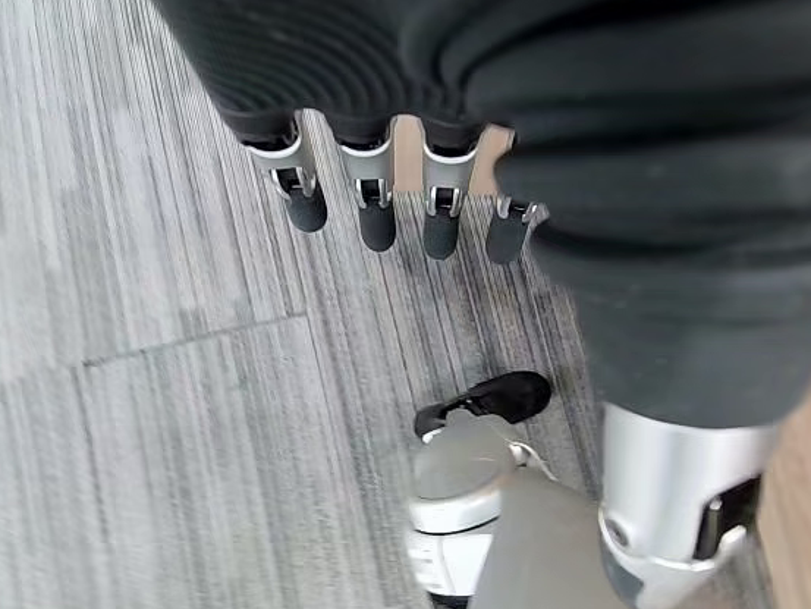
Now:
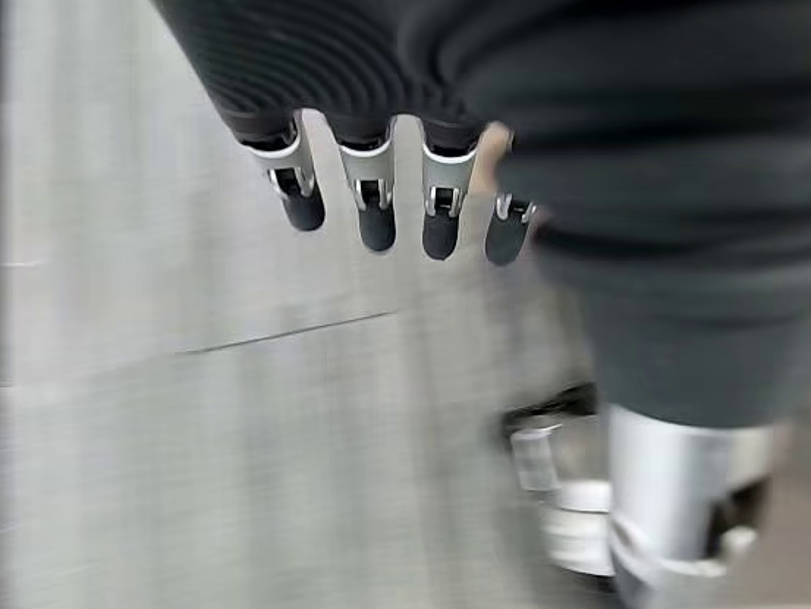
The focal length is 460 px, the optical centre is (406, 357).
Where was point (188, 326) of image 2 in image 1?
[78, 335]
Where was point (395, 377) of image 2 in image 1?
[308, 380]
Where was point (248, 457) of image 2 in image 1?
[154, 471]
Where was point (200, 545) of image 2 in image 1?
[106, 567]
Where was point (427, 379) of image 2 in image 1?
[341, 380]
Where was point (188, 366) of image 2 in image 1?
[80, 378]
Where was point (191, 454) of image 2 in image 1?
[89, 472]
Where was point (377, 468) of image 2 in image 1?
[294, 473]
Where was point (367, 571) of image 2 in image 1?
[288, 576]
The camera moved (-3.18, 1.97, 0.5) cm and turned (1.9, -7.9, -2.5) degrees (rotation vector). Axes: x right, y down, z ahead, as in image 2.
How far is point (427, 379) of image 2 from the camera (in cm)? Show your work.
Same point in image 1: (341, 380)
Lens distortion: small
Without the rotation = (341, 380) rotated by (-1.9, 7.9, 2.5) degrees = (404, 394)
Shift in x = 404 - 427 = -23 px
Pixels from centre = 404 - 406 = -2 px
Depth = (focal length · move right - pixels from centre · move ahead) / shift = (460 · (-3.18) - (-2) · 0.5) / (-23) = (-1462.8 - (-1)) / (-23) = -1461.8 / (-23) = 63.6 cm
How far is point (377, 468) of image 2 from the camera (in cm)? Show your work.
Same point in image 1: (294, 473)
Lens distortion: small
Without the rotation = (294, 473) rotated by (-1.9, 7.9, 2.5) degrees = (354, 483)
Shift in x = 354 - 377 = -23 px
Pixels from centre = 354 - 406 = -52 px
Depth = (focal length · move right - pixels from centre · move ahead) / shift = (460 · (-3.18) - (-52) · 0.5) / (-23) = (-1462.8 - (-26)) / (-23) = -1436.8 / (-23) = 62.5 cm
